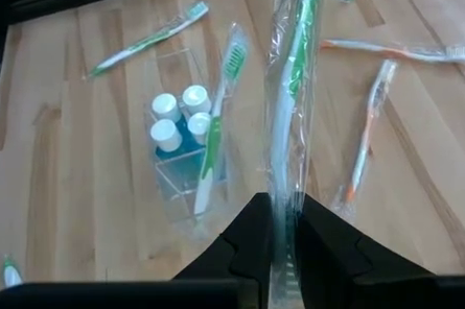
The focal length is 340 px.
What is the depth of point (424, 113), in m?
0.376
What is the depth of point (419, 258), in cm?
31.1
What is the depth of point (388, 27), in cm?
43.8
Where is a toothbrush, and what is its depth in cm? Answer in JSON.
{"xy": [196, 10], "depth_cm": 47.6}
